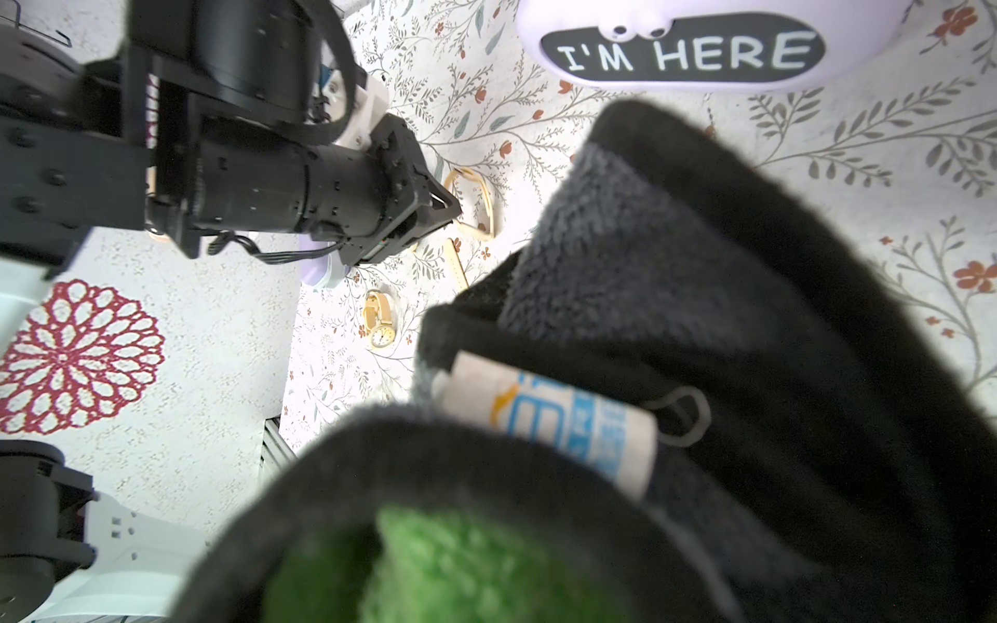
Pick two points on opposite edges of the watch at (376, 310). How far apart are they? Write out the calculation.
Actual span ~ 7.3 cm
Opposite edges: (372, 290), (384, 347)
Apparent span = sqrt((384 - 372)**2 + (347 - 290)**2) = 58 px
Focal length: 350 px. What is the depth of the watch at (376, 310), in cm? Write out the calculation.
Depth = focal length * actual span / apparent span = 350 * 7.3 / 58 = 44.1 cm
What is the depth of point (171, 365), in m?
0.59
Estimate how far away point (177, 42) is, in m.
0.14
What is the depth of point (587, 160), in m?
0.06
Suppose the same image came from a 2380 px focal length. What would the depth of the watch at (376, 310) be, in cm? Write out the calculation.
Depth = focal length * actual span / apparent span = 2380 * 7.3 / 58 = 299.6 cm
